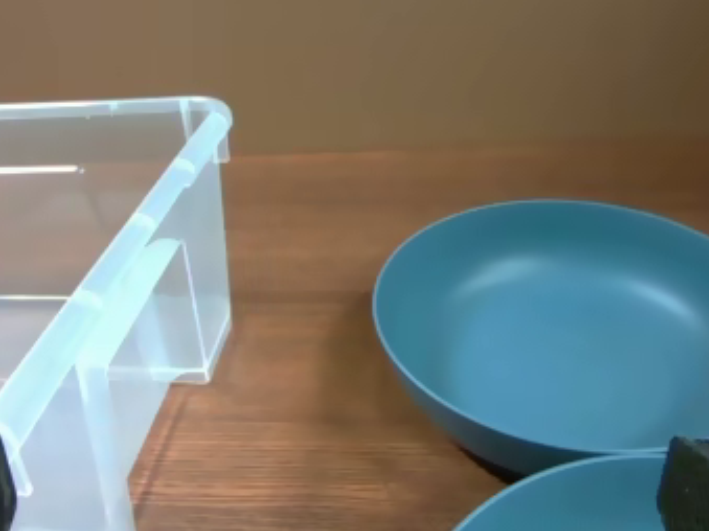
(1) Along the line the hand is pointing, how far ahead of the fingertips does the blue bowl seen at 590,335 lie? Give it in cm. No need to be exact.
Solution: 25 centimeters
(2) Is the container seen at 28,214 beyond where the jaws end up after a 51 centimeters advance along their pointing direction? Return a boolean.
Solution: false
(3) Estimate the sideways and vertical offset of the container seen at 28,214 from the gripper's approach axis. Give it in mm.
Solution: 202 millimeters left / 98 millimeters down
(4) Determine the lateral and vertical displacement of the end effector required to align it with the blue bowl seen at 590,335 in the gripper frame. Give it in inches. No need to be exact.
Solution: 5 inches right / 6 inches down
